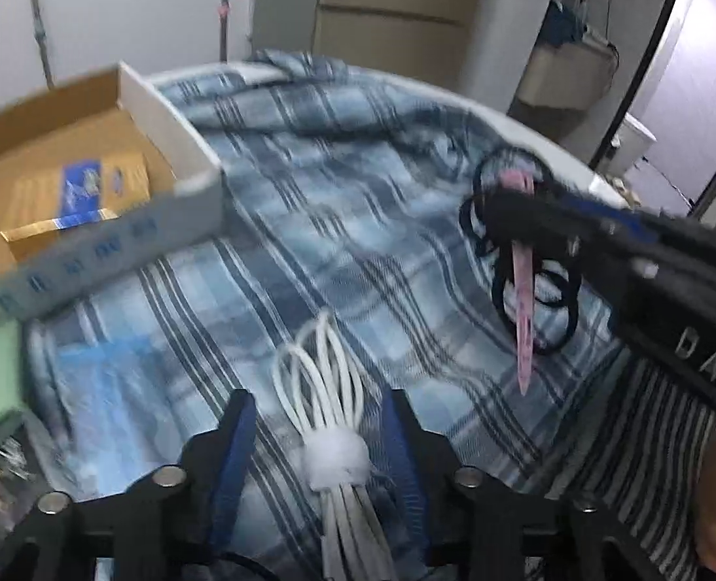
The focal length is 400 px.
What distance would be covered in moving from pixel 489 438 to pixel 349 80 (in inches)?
10.75

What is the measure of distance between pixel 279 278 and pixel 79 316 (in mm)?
101

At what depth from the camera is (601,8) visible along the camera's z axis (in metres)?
1.51

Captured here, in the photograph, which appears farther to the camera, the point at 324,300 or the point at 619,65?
the point at 619,65

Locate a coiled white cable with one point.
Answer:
(339, 444)

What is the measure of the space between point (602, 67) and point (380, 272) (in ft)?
7.25

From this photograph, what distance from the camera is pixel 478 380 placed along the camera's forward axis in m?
0.17

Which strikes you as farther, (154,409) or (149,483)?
(154,409)

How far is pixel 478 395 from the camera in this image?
0.17 meters

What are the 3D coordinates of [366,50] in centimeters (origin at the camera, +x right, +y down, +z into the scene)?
(3.5, -63.0, 92.3)

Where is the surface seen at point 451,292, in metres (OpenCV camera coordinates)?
(0.050, 0.001, 0.210)

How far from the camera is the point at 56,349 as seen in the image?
0.459 feet

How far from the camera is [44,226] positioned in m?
0.16

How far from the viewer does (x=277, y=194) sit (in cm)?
23.4

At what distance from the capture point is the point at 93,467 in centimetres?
9.4

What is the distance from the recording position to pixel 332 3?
777mm

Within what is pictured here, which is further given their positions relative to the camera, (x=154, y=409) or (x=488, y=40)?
(x=488, y=40)

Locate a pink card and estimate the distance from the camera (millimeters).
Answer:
[522, 274], 140 millimeters

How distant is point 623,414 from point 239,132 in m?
0.30
